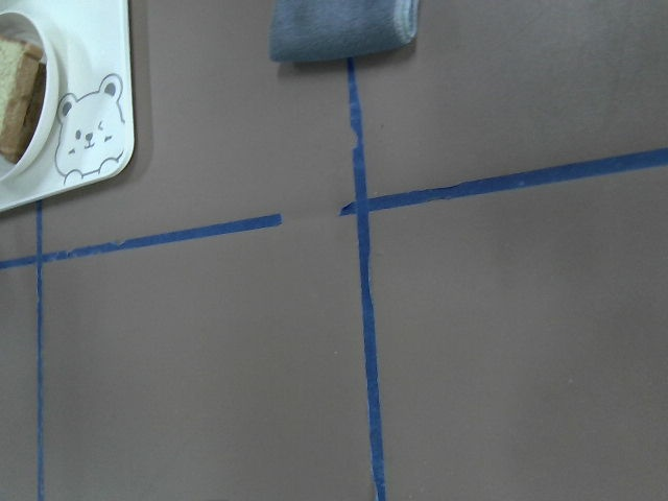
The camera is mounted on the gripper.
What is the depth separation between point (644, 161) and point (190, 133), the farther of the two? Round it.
17 centimetres
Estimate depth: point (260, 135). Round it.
42 centimetres
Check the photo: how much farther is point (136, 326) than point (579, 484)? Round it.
18 centimetres
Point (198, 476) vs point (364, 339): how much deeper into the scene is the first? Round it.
6 centimetres
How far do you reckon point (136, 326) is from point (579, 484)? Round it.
39 centimetres
